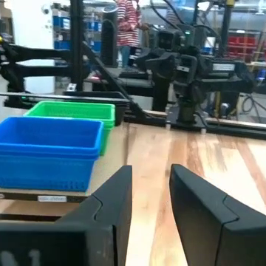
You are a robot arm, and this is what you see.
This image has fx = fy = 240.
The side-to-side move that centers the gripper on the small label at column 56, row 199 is 0.11 m left.
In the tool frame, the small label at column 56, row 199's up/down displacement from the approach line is 0.14 m down.
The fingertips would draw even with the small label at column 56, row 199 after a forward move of 0.18 m.
